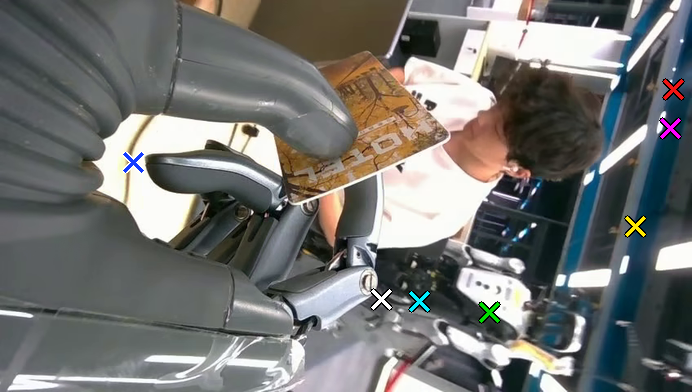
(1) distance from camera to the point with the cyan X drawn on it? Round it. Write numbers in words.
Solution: one hundred ninety-five centimetres
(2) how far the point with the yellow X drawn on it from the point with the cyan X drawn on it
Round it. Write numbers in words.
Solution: two hundred eighty-seven centimetres
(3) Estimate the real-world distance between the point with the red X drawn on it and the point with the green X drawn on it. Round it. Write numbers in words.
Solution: three hundred sixty-four centimetres
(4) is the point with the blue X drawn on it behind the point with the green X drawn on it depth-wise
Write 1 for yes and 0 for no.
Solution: 0
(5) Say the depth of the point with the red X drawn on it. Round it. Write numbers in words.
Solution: three hundred fifty-nine centimetres
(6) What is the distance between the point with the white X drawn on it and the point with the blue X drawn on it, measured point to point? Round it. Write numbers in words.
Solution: one hundred eighty-two centimetres
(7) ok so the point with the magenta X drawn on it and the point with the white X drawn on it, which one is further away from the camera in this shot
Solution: the point with the magenta X drawn on it
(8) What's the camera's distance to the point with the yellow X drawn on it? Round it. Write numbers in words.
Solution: three hundred forty-two centimetres
